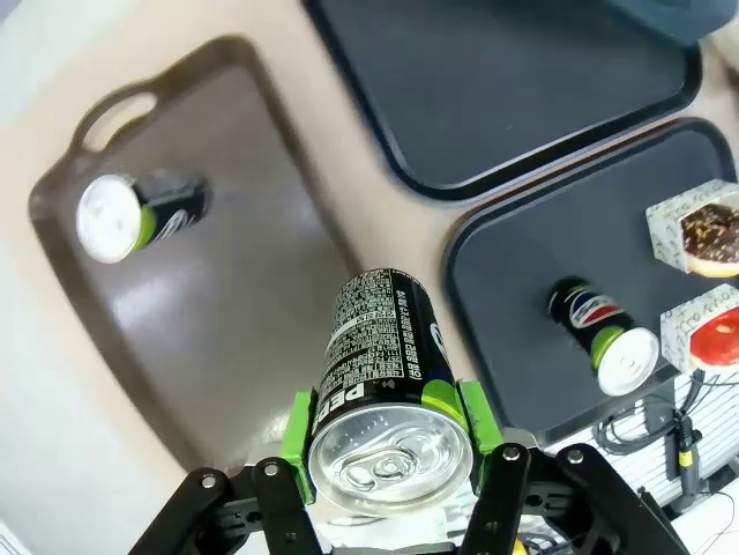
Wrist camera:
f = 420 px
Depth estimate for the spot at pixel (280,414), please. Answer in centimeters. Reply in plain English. Approximately 40.7 centimetres.
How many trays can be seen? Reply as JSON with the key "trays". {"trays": 3}
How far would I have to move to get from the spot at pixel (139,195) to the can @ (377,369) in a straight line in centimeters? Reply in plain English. roughly 19.0 centimetres
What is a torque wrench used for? Tightening bolts to a set torque
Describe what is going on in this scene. A gripper with green fingertips is holding a black and green soda can above a light-coloured table. Below it are a brown tray and two dark trays, with more cans lying on some of them. Two small boxes with donuts on them sit at the right, near some tangled cables.
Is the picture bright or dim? Bright, with some washed-out areas
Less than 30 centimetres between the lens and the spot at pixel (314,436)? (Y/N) Y.
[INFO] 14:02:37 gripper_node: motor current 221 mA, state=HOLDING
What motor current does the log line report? The log line reports a motor current of 221 mA.
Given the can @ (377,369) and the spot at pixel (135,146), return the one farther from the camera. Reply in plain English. The spot at pixel (135,146) lies farther out.
